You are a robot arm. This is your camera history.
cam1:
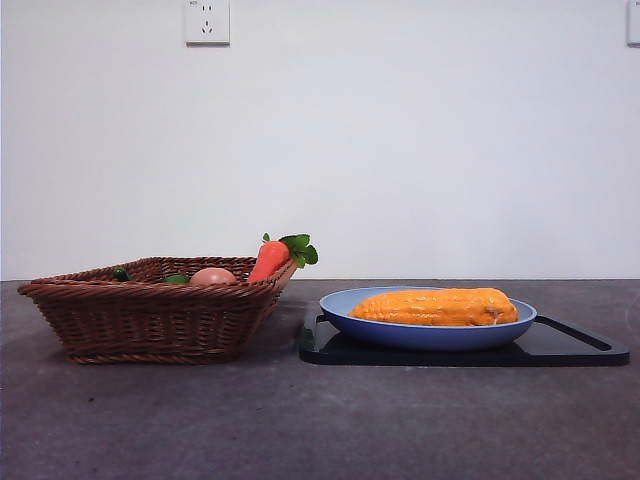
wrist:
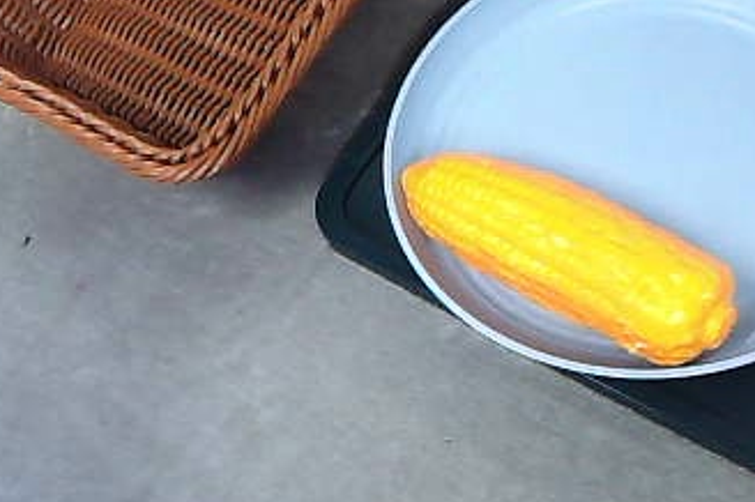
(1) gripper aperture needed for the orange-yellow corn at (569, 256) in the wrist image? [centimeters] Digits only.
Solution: 4.7
